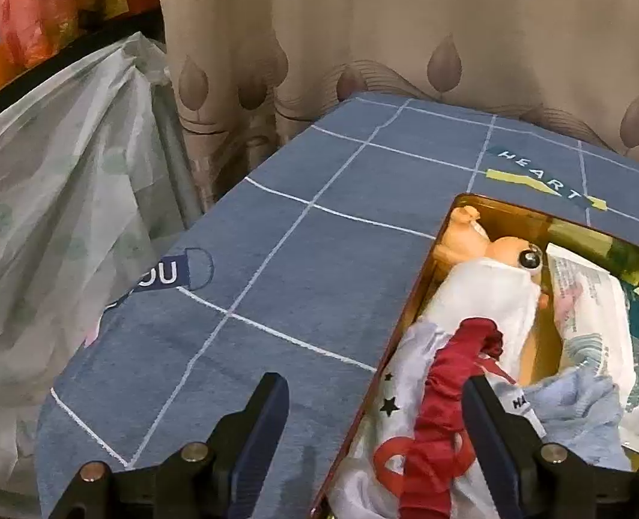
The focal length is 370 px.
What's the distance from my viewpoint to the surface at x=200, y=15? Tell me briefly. Roughly 17.0 in from the viewpoint.
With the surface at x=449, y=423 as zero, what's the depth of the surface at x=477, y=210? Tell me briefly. Around 4.3 in deeper.
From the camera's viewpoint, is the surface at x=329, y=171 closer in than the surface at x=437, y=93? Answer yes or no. Yes.
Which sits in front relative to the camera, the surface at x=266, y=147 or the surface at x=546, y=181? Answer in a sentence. The surface at x=546, y=181 is nearer.
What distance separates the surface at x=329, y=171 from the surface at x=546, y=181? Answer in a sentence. That's roughly 9.0 in.
